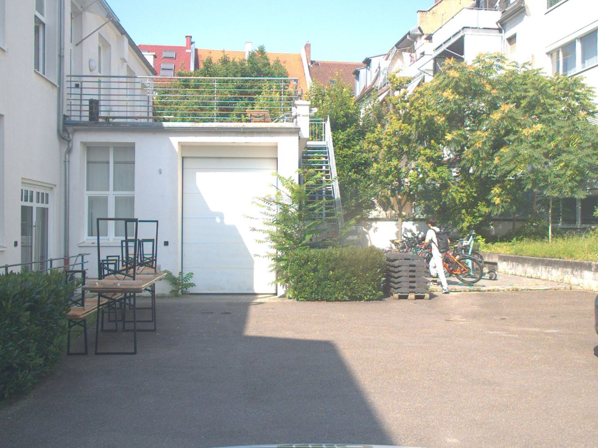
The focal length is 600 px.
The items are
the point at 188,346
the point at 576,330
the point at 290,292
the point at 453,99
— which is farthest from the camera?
the point at 453,99

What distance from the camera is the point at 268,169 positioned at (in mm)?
15570

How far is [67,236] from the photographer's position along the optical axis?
14.5m

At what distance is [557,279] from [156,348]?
1247cm

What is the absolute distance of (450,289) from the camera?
14.8 metres

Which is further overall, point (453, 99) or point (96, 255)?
point (453, 99)

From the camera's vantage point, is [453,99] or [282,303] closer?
[282,303]

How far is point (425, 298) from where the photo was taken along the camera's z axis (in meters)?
13.5

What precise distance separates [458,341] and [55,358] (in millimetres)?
5264

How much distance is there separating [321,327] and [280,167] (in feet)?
20.8

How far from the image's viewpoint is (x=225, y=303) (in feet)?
40.4

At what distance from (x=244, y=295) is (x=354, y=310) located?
450cm

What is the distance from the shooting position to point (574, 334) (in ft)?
29.5

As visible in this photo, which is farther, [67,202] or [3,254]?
[67,202]

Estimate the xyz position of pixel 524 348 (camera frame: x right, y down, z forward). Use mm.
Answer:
(2937, 1549, 7901)

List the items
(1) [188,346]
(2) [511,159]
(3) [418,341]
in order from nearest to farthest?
(1) [188,346] < (3) [418,341] < (2) [511,159]

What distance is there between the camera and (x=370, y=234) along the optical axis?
26.4 metres

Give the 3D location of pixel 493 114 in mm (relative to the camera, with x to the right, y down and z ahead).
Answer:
(6656, -3584, 20684)

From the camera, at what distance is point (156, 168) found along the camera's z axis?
1470cm

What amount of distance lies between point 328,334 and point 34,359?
14.6 ft

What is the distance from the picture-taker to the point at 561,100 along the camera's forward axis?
22145 millimetres

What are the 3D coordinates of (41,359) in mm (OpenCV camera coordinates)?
(-2262, 1134, 5282)

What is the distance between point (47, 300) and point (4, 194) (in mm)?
7032
